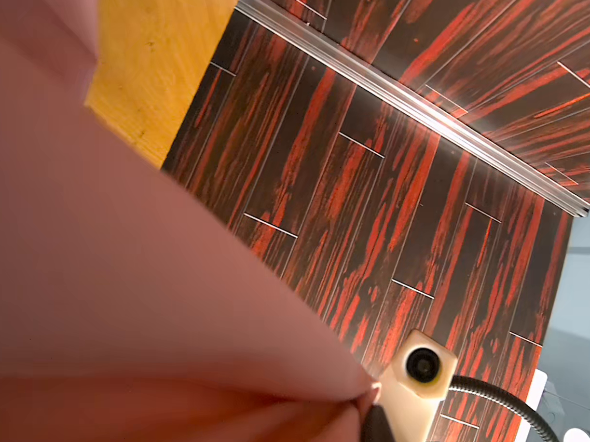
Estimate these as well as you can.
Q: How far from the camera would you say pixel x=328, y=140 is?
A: Approx. 69.2 centimeters
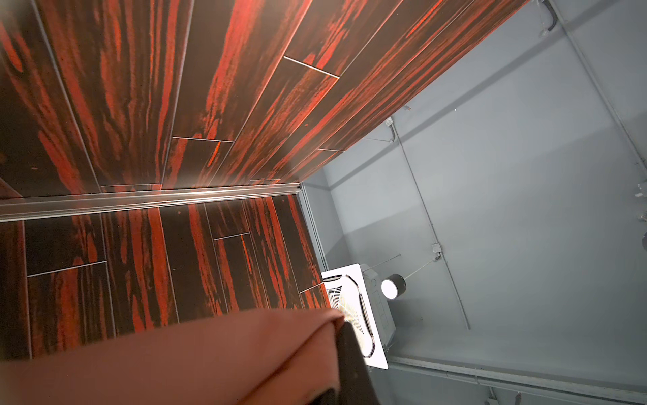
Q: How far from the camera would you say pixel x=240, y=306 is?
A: Approx. 66.1 centimeters
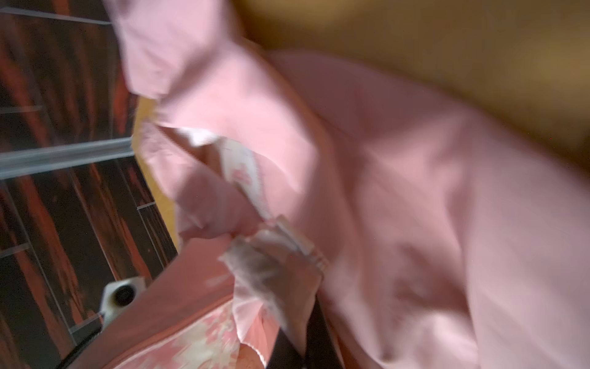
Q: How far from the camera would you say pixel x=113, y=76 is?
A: Approx. 43.7 centimeters
